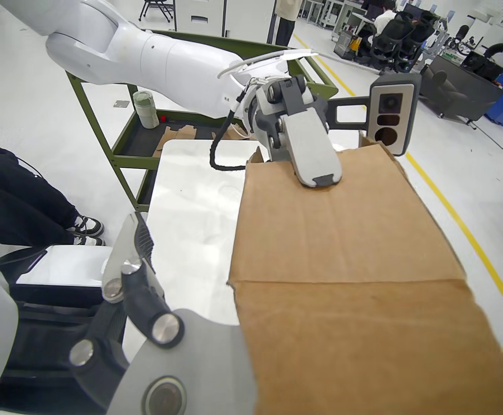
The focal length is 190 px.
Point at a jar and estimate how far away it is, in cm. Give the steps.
Position in the image: (146, 109)
Edges: (136, 112), (155, 107)
Size in the image = √((155 - 136)² + (112 - 107)²) = 20 px
Physical size ≈ 7.9 cm
Distance from the camera = focal length × physical size / size in the image = 190 × 7.9 / 20 = 75.0 cm
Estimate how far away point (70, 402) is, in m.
0.41
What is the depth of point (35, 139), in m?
1.27
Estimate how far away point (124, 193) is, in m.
1.14
